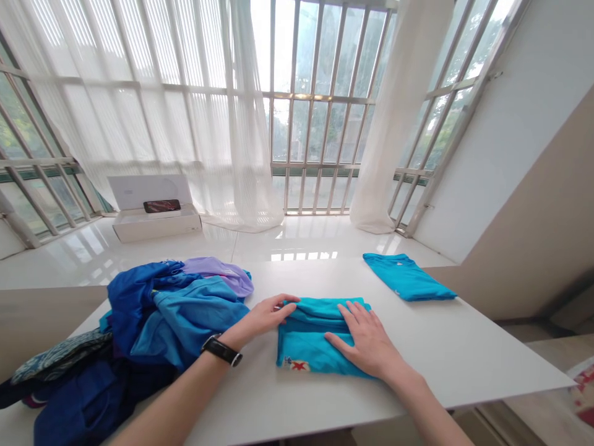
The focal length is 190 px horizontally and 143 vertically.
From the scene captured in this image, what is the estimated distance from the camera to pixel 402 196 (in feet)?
3.673

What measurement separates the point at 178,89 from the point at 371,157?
1004mm

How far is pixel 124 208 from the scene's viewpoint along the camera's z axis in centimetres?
94.9

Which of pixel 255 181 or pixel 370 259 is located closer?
pixel 370 259

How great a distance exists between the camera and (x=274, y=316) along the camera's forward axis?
35.6cm

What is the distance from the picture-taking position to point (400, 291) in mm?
529

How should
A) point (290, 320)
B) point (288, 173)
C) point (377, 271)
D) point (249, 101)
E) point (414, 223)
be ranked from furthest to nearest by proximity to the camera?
point (288, 173) → point (414, 223) → point (249, 101) → point (377, 271) → point (290, 320)

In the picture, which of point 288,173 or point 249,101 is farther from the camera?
point 288,173

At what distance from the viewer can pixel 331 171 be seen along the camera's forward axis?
1.186 m

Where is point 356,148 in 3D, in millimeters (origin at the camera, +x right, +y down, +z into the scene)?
(346, -577, 1142)

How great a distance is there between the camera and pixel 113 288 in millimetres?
311

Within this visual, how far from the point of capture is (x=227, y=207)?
1.132 metres

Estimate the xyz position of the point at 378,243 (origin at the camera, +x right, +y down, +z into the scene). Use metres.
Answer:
(0.552, 0.182, 1.346)

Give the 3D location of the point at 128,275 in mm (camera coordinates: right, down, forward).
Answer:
(-312, 128, 335)

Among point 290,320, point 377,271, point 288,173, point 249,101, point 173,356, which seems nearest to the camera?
point 173,356

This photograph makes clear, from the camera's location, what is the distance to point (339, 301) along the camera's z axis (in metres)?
0.465

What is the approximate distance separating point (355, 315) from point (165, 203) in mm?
1132

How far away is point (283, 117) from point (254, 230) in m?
0.787

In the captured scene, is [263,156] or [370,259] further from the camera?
[263,156]

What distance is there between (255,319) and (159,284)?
0.205m

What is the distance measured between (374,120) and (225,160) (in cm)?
80.4

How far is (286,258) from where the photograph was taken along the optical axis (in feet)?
5.124

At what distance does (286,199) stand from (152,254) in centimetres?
120.0
